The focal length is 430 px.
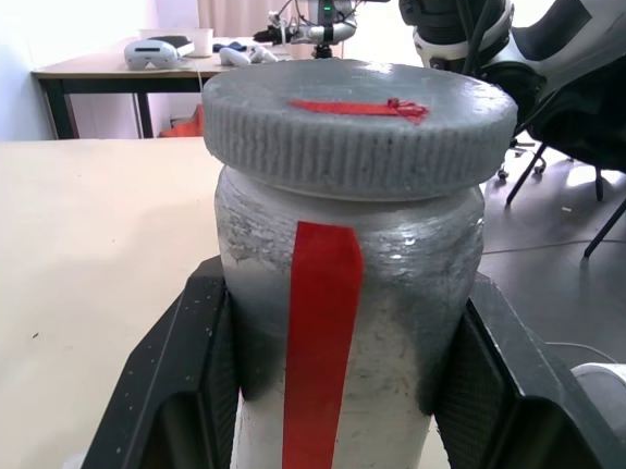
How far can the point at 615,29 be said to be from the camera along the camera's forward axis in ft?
1.07

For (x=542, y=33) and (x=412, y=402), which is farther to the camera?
(x=542, y=33)

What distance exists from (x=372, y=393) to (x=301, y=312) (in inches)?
0.76

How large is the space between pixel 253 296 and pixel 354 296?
1.6 cm

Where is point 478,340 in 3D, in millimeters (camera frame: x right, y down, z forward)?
(25, 16, 66)

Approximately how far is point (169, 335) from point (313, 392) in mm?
24

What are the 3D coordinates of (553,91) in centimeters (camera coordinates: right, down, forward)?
(22.1, -13.1, 39.9)

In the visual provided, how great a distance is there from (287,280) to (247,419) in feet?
0.12

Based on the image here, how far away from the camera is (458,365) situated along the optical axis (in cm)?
7.2

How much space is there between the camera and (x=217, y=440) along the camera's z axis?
0.06 meters

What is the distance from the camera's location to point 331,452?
7.4 cm

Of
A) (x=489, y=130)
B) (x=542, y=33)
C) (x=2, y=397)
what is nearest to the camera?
(x=489, y=130)

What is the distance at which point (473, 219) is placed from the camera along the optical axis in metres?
0.07

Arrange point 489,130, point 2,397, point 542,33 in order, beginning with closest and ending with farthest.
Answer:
1. point 489,130
2. point 2,397
3. point 542,33

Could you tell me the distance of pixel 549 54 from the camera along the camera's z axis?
1.182ft

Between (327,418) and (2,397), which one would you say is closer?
(327,418)

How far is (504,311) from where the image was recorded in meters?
0.07

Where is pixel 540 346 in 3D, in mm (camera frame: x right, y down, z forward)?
(34, 17, 64)

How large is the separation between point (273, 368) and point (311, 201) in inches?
1.16

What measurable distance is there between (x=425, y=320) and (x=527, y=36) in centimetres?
38.9

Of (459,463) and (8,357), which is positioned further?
(8,357)

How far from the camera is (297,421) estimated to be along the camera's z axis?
0.235 feet

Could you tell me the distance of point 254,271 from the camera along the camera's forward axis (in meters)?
0.06
